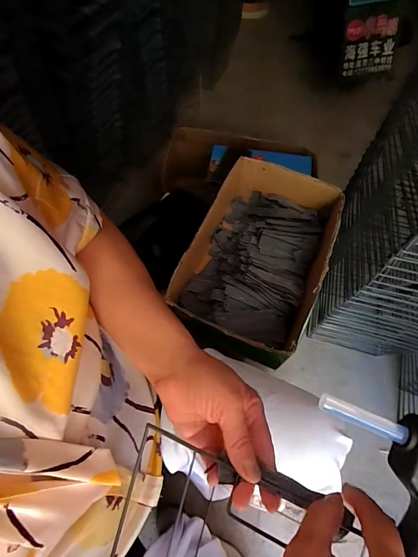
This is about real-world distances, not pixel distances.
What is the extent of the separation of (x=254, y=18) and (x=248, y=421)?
6.456 feet

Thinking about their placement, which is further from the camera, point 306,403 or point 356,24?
point 356,24

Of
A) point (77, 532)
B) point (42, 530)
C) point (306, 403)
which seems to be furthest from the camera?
point (306, 403)

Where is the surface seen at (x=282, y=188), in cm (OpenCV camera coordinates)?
(16.7, -20.5, 74.5)

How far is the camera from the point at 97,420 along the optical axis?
32.1 cm

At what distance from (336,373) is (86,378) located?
77.9 centimetres

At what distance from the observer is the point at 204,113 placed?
4.844 ft

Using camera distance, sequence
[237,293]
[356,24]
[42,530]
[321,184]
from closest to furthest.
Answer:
[42,530] → [237,293] → [321,184] → [356,24]

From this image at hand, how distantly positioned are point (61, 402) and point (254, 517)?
2.256ft

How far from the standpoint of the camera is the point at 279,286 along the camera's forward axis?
632 millimetres

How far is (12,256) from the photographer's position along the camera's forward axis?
22.8 cm

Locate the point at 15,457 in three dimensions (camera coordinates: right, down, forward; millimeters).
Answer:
(-135, 125, 229)

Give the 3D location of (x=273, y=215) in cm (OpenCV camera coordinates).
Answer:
(14.4, -14.1, 73.5)

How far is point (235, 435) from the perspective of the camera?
0.270 meters

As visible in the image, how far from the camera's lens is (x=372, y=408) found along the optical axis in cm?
84.2

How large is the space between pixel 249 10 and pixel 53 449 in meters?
2.025

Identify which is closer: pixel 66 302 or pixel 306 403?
pixel 66 302

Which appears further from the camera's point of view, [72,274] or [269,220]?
[269,220]

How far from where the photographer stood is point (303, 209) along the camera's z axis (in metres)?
0.754

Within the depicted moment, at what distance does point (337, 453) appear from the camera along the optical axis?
15.75 inches

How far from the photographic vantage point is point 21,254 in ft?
0.757

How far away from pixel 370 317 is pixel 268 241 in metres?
0.279

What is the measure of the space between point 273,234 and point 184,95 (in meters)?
0.874
